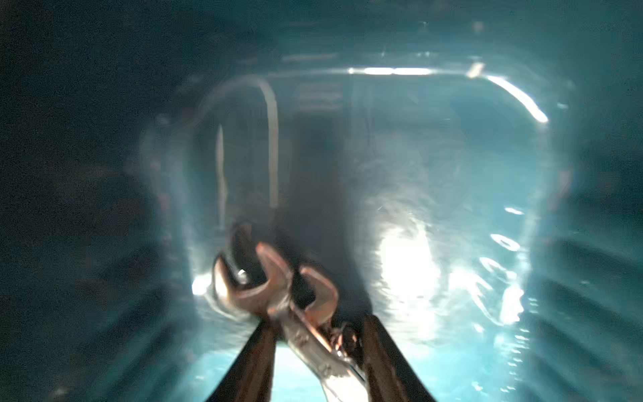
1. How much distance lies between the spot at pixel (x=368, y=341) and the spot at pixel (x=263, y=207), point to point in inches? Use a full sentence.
Going straight from the spot at pixel (x=368, y=341) to the spot at pixel (x=263, y=207) covers 2.3 in.
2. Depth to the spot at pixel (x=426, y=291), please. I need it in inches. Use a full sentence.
The spot at pixel (x=426, y=291) appears at a camera distance of 3.5 in.
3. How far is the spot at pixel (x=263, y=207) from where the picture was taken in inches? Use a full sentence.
The spot at pixel (x=263, y=207) appears at a camera distance of 3.2 in.
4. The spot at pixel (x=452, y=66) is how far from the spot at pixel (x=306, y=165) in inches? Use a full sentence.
distance from the spot at pixel (x=306, y=165) to the spot at pixel (x=452, y=66) is roughly 2.1 in
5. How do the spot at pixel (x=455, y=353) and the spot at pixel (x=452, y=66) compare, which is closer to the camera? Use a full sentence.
For the spot at pixel (x=455, y=353) versus the spot at pixel (x=452, y=66), closer to the camera is the spot at pixel (x=452, y=66).
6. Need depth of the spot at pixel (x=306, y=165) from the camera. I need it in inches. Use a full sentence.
The spot at pixel (x=306, y=165) sits 3.1 in from the camera.
